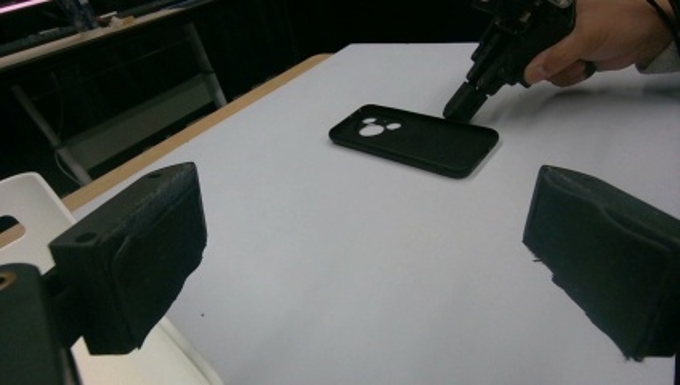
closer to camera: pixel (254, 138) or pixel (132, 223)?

pixel (132, 223)

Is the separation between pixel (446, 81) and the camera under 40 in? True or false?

True

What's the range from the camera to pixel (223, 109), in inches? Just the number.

24.0

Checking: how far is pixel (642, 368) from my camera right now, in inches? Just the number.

6.5

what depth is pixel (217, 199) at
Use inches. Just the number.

13.9

